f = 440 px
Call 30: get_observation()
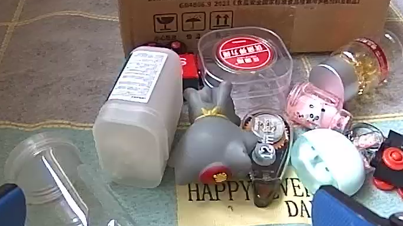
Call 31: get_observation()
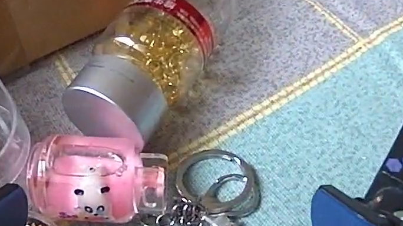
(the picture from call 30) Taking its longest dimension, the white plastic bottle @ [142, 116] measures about 10.0 centimetres.
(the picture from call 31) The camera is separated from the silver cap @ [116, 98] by 16.0 centimetres.
